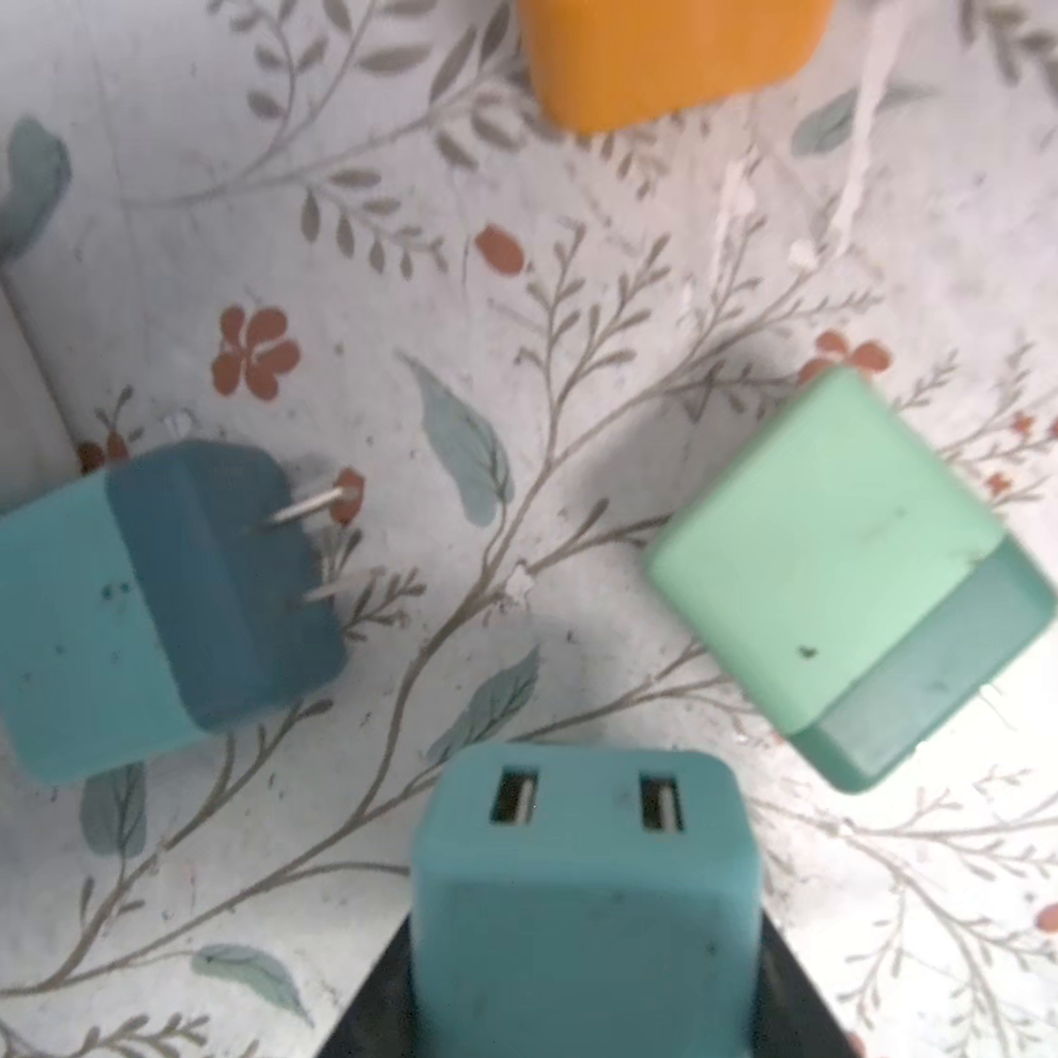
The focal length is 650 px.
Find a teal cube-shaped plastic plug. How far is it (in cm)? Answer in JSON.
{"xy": [583, 855], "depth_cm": 7.1}
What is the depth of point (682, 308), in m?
0.112
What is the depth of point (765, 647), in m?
0.089
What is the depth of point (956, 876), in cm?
11.9
